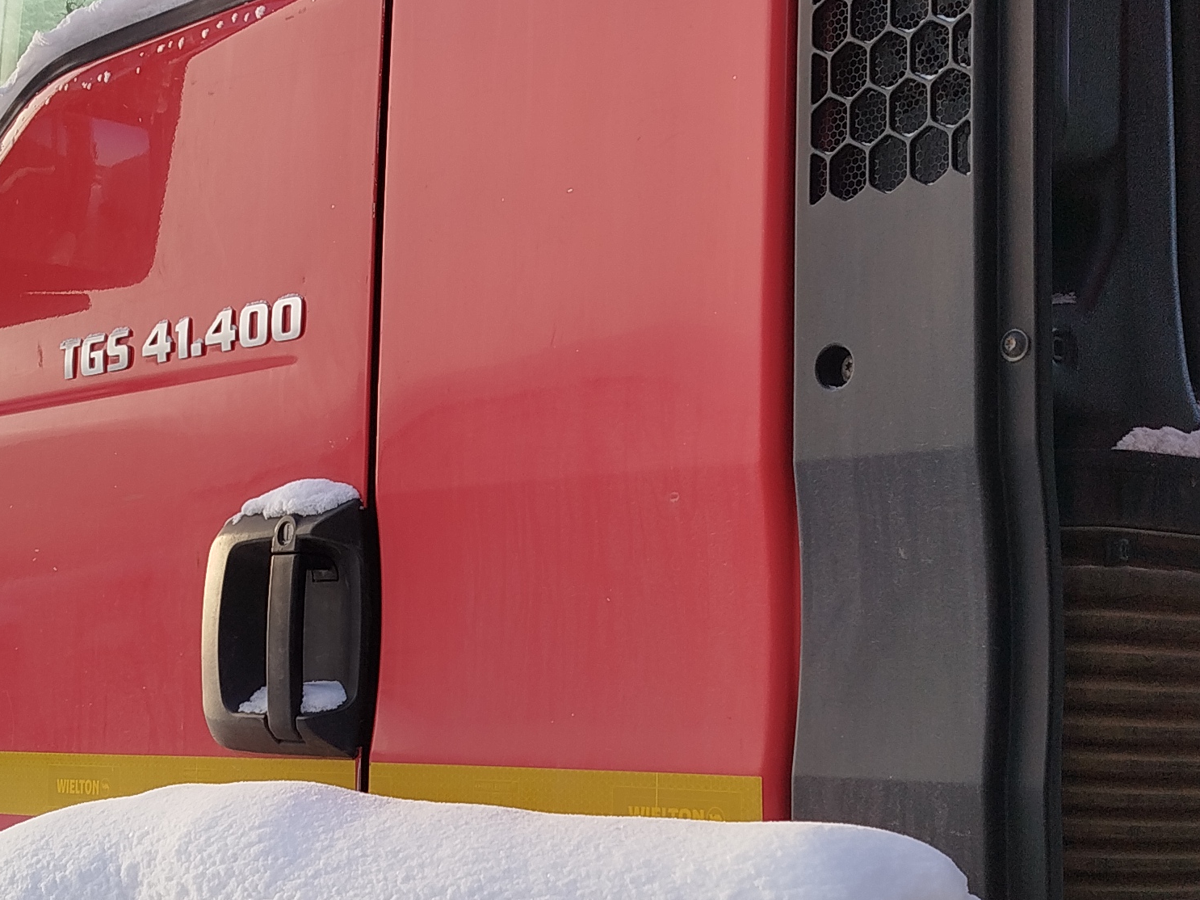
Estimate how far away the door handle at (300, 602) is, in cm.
169.3
